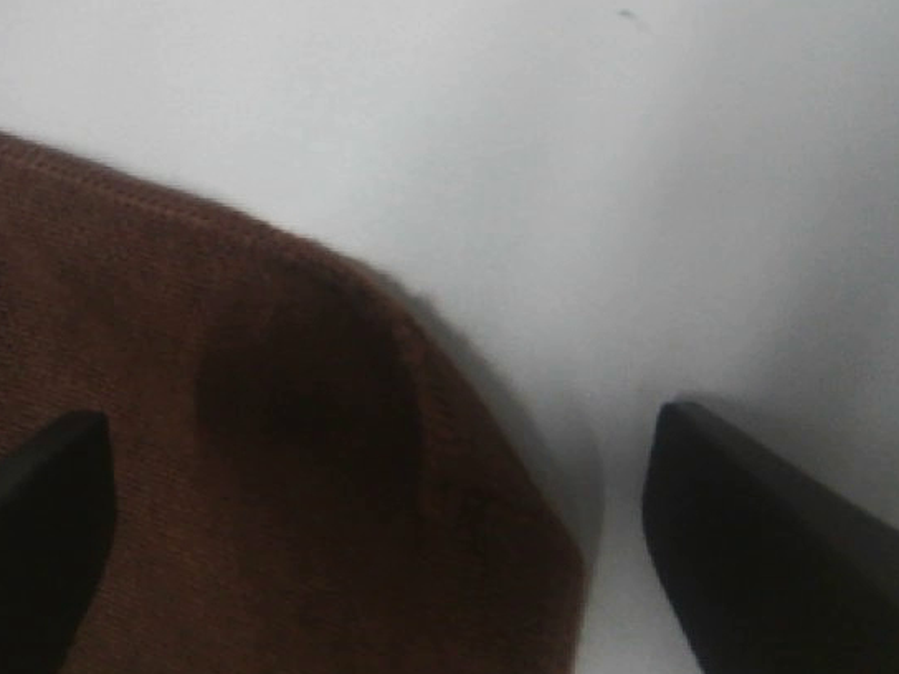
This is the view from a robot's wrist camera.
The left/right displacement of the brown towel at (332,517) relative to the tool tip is 7 millimeters left.
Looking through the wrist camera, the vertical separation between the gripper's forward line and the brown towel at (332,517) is 9 millimeters down.
